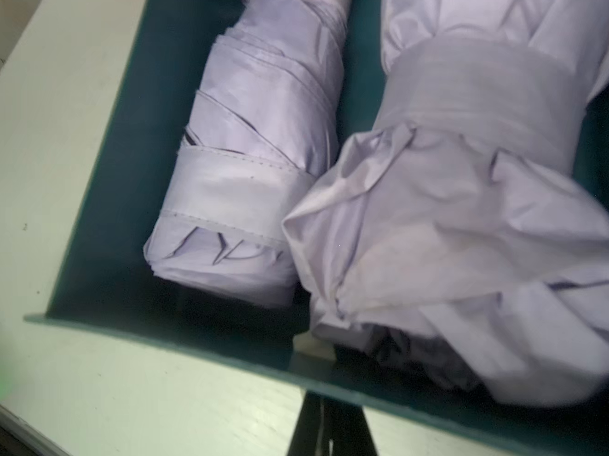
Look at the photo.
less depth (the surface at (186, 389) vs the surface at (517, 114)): surface at (517, 114)
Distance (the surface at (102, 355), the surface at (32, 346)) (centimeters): 8
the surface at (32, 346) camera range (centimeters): 29
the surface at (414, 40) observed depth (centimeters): 10
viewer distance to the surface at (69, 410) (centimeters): 26
